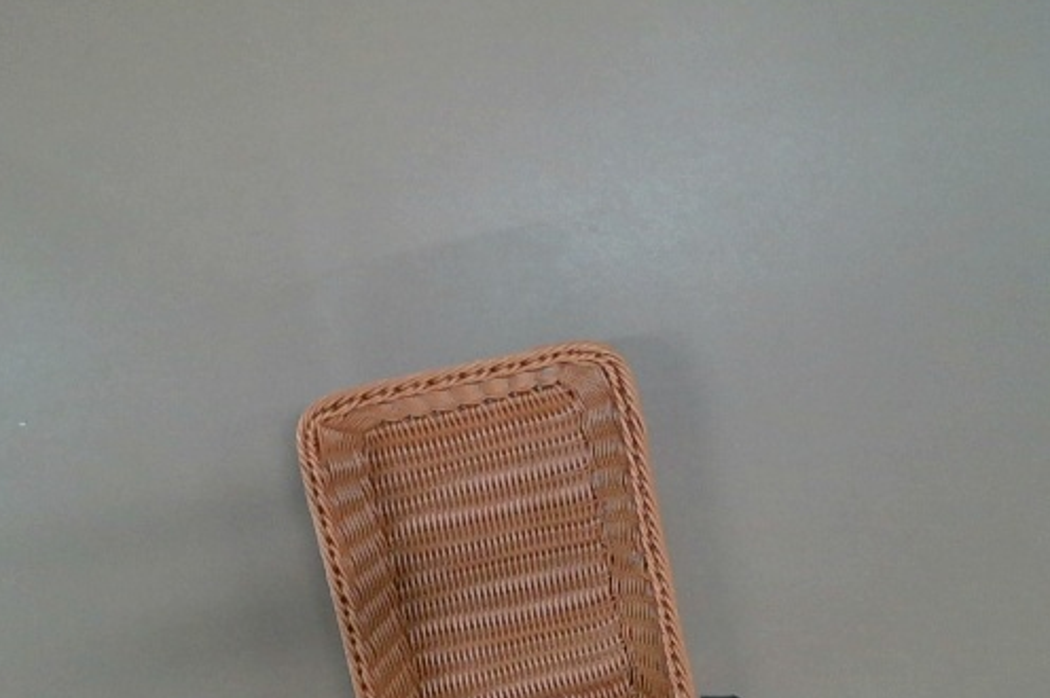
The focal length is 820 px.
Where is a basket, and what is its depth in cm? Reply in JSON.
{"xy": [481, 491], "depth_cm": 64.9}
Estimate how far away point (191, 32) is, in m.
0.61
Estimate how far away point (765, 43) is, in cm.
61.3
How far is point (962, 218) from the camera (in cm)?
62.7
